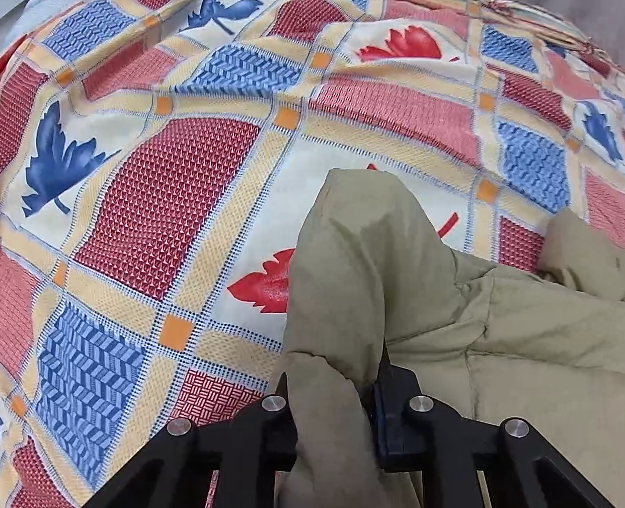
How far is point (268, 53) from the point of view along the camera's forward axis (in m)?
0.262

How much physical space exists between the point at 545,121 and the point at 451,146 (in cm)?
15.3

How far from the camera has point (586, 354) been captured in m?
0.136

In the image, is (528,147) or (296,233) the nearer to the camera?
(296,233)

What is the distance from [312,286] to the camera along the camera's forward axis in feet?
0.360

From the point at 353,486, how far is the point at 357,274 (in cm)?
7.2

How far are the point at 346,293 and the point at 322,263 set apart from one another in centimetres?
1.4

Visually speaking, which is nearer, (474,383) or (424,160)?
(474,383)

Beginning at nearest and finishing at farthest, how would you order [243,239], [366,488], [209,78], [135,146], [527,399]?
[366,488], [527,399], [243,239], [135,146], [209,78]

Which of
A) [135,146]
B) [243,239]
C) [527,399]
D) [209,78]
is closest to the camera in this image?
[527,399]

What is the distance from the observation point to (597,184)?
237 millimetres

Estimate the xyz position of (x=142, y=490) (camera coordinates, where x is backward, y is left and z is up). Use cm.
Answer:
(-5.1, 4.4, -5.6)

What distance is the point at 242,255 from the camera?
19.3cm

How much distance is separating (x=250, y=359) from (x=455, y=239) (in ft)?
0.542

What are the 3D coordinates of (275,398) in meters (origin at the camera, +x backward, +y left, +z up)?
(-0.087, 0.012, -0.044)

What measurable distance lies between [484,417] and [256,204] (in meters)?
0.188

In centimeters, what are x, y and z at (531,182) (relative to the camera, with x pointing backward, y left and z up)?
(-23.6, -20.5, 7.1)

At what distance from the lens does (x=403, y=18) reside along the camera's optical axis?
0.321 m

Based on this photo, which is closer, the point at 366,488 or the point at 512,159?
the point at 366,488

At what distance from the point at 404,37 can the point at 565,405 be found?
15.40 inches

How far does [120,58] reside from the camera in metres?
0.259

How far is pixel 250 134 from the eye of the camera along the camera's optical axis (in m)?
0.225

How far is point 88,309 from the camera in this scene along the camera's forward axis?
0.534ft
